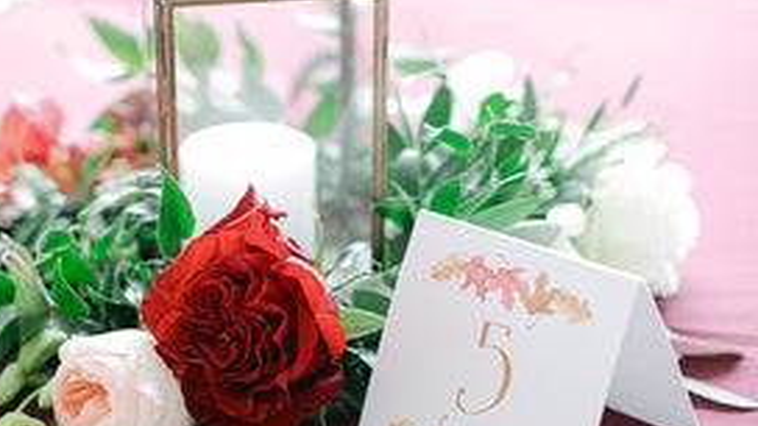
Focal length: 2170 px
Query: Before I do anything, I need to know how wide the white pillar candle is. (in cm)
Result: 7.8
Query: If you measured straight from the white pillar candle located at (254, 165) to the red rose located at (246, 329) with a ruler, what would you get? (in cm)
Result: 14.0
